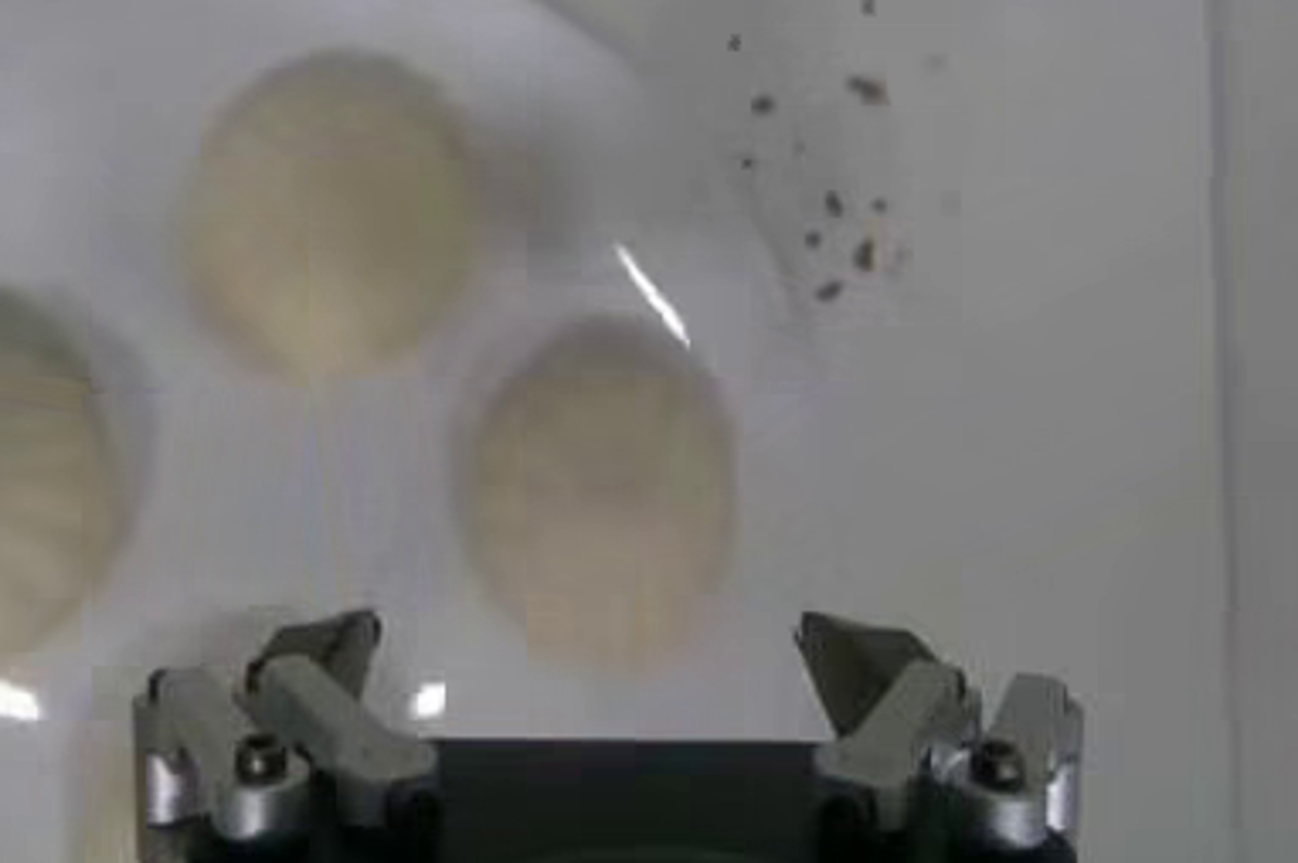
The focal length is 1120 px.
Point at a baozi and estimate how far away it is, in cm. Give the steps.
Pixel: (603, 487)
Endpoints: (596, 317), (596, 664)
Span in pixels = 664 - 317 = 347 px
Real span ≈ 10.4 cm
Distance = focal length × real span / span in pixels = 1120 × 10.4 / 347 = 33.6 cm
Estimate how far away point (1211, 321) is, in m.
0.41
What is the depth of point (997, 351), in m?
0.38
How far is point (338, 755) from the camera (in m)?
0.15
